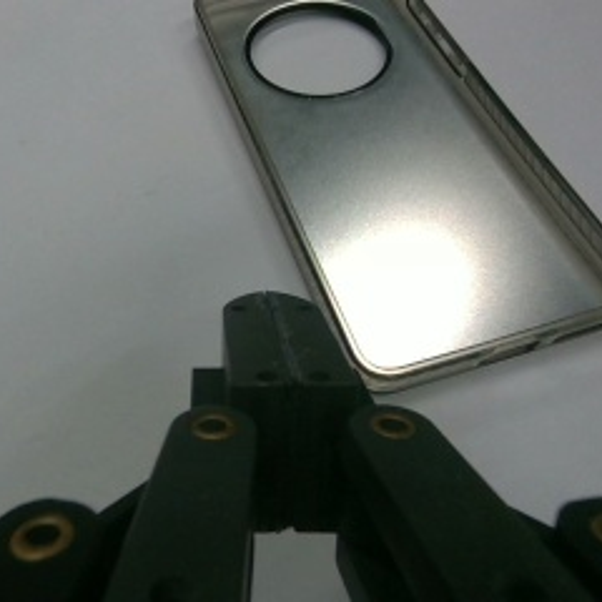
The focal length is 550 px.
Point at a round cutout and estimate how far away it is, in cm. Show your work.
Location: (317, 43)
Edge pixels: (249, 51), (387, 51)
Apparent size = 387 - 249 = 138 px
Physical size ~ 5.2 cm
Depth = focal length * physical size / apparent size = 550 * 5.2 / 138 = 20.7 cm
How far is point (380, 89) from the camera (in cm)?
19.3
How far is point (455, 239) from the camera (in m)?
0.157
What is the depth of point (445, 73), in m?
0.195
